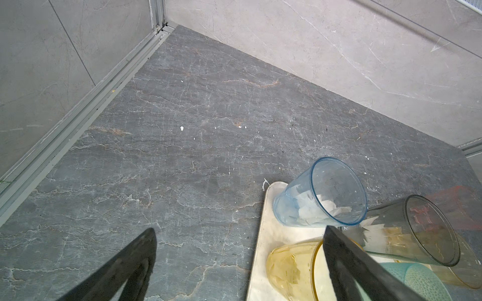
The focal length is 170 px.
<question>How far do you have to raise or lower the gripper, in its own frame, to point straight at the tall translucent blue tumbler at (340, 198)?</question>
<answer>9.6 centimetres down</answer>
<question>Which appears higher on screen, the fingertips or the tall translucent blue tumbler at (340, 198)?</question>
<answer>The tall translucent blue tumbler at (340, 198)</answer>
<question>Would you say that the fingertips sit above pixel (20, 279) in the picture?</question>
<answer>Yes</answer>
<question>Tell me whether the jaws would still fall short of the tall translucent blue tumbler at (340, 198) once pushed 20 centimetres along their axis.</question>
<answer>No</answer>
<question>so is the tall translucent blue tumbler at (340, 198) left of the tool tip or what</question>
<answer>No</answer>
